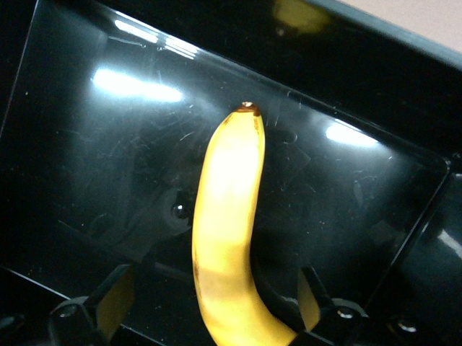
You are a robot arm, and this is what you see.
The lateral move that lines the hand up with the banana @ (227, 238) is 7 mm to the right.
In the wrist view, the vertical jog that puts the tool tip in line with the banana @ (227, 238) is 27 mm up.
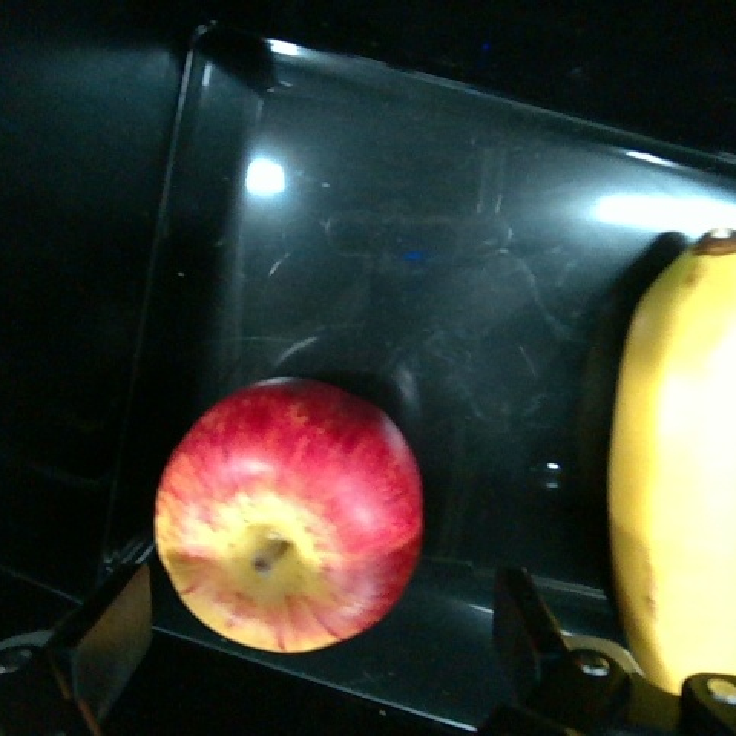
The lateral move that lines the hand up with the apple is 7 mm to the left.
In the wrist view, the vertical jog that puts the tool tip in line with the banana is 31 mm up.
